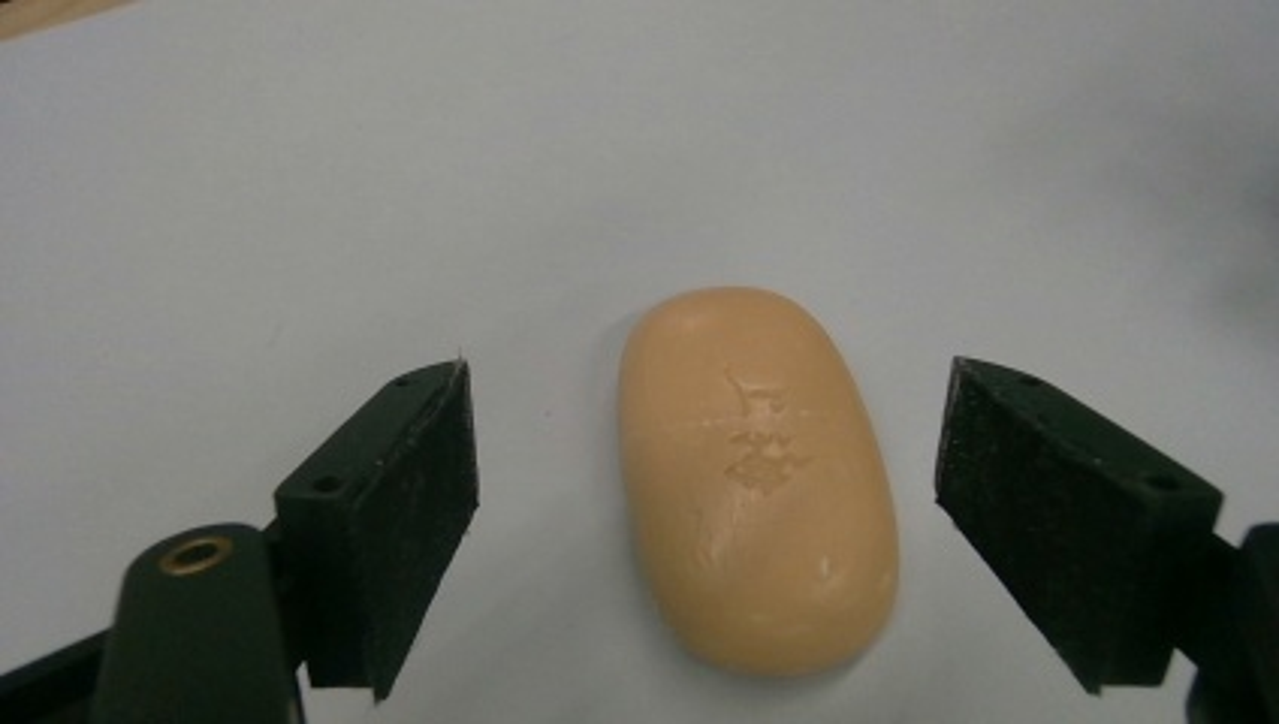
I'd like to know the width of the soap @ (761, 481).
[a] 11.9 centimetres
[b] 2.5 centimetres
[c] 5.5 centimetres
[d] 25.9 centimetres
[c] 5.5 centimetres
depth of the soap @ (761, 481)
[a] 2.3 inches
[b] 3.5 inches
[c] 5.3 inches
[c] 5.3 inches
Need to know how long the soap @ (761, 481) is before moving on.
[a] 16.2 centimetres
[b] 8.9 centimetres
[b] 8.9 centimetres
